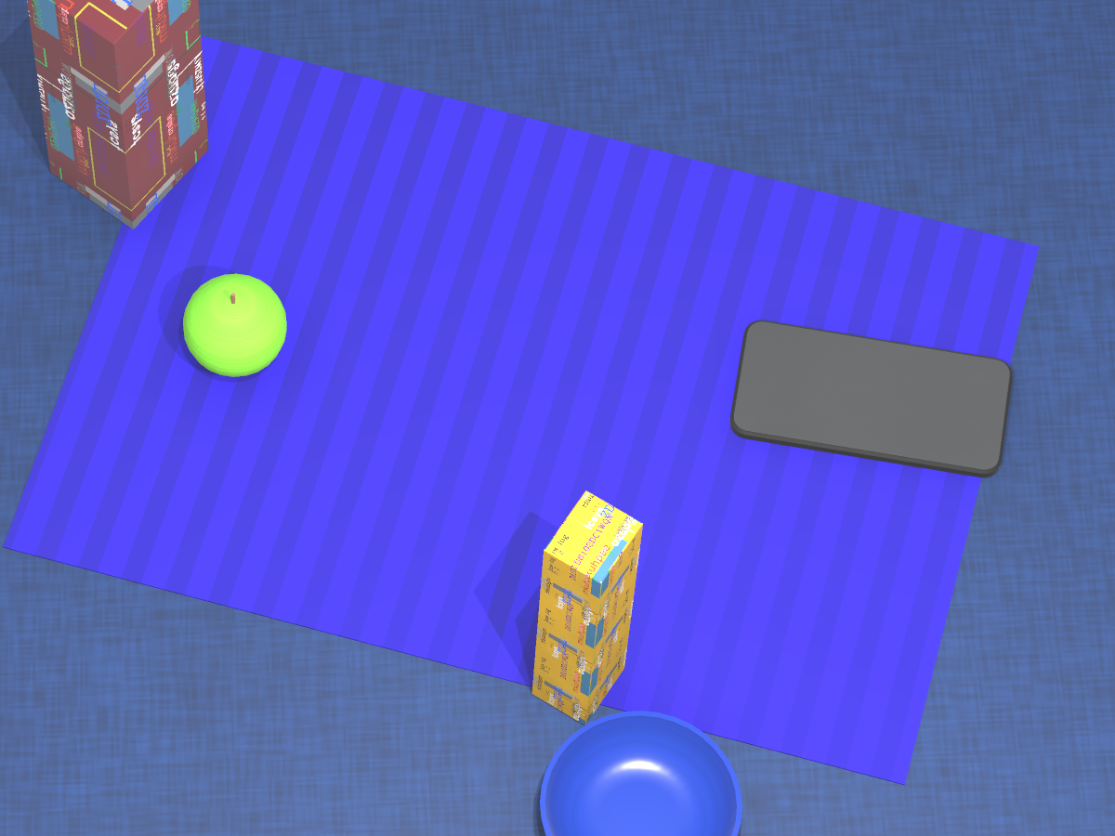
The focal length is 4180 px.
Question: Longest side of the phone at (x=872, y=398) — how long? (Unit: m)
Answer: 0.16

Question: Based on this photo, what's the distance between the box at (x=585, y=607) and the phone at (x=872, y=398)? (Unit: m)
Answer: 0.31

Question: What's the distance to the phone at (x=872, y=398) from the camera position? (Unit: m)
Answer: 2.46

